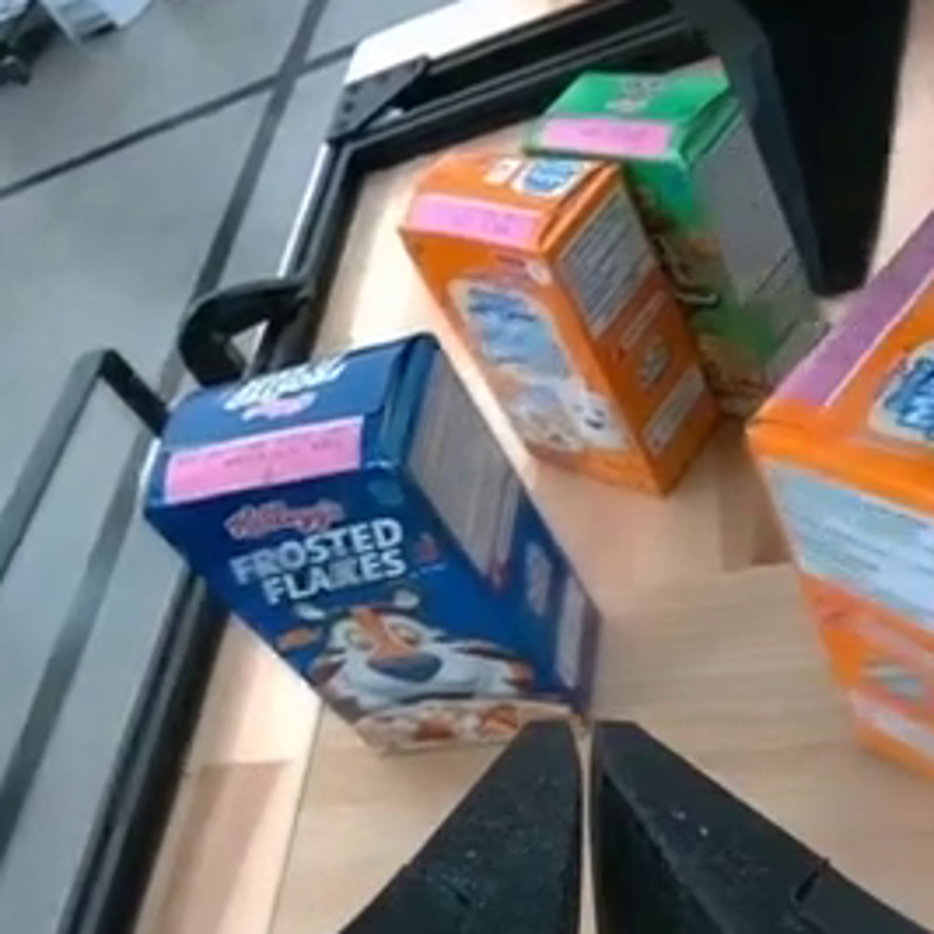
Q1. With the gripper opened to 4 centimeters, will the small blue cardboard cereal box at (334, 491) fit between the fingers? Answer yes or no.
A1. no

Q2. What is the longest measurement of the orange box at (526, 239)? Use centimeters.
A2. ~13.5 centimeters

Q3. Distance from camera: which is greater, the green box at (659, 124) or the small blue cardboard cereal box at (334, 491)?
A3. the green box

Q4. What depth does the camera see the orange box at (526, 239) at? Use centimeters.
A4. ~34.7 centimeters

